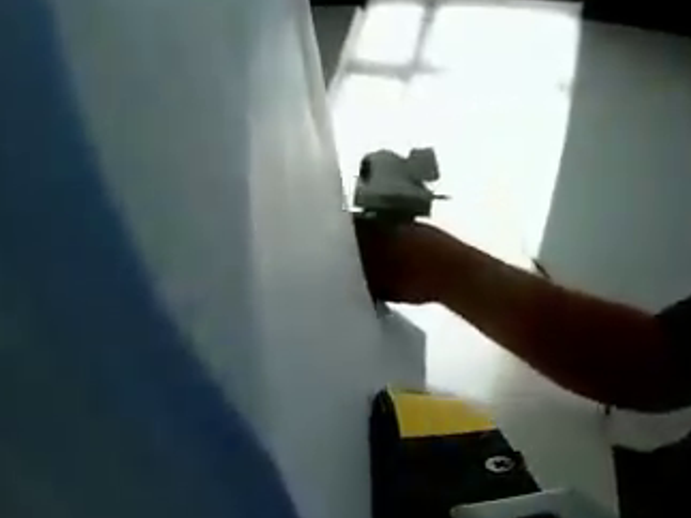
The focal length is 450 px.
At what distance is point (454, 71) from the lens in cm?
284.3

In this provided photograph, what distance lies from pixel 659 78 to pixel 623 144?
53.3 centimetres

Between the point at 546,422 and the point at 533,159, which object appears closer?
the point at 546,422

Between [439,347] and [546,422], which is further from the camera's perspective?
[439,347]

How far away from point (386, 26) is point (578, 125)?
1686 millimetres

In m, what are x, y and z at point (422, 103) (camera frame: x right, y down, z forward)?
(0.532, -1.057, 2.940)

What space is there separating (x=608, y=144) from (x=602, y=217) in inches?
17.63

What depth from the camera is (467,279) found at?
403 millimetres

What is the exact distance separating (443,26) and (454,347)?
9.709ft

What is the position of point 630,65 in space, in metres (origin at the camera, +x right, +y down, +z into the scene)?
(1.812, -1.150, 2.244)

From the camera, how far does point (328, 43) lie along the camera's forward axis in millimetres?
3315

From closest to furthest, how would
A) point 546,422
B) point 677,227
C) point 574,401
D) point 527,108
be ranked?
1. point 546,422
2. point 574,401
3. point 677,227
4. point 527,108

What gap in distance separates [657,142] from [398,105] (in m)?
1.78

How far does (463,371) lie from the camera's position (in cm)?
51.4

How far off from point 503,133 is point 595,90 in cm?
67.3

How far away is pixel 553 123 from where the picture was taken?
98.01 inches

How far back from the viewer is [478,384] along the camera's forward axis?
473mm

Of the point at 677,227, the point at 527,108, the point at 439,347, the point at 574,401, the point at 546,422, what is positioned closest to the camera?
the point at 546,422

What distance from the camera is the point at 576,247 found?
236.9cm

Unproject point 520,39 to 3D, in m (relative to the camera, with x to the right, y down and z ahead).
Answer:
(1.198, -1.450, 2.627)

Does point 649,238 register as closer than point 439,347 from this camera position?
No

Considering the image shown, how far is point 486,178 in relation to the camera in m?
2.68

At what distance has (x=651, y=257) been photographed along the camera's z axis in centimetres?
213.9
